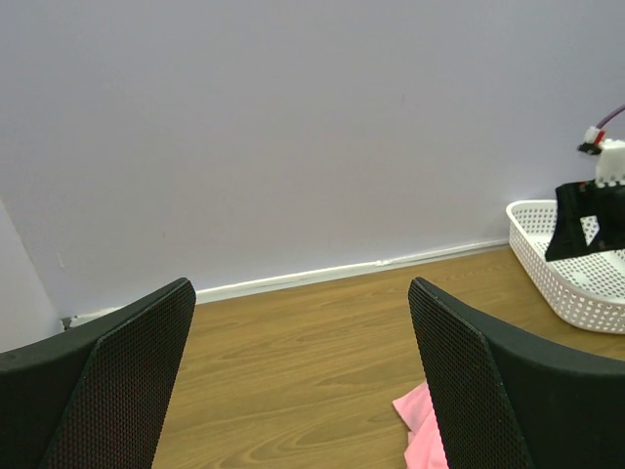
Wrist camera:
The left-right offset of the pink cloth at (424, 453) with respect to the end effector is 12 centimeters to the right.
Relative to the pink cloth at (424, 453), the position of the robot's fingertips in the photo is higher.
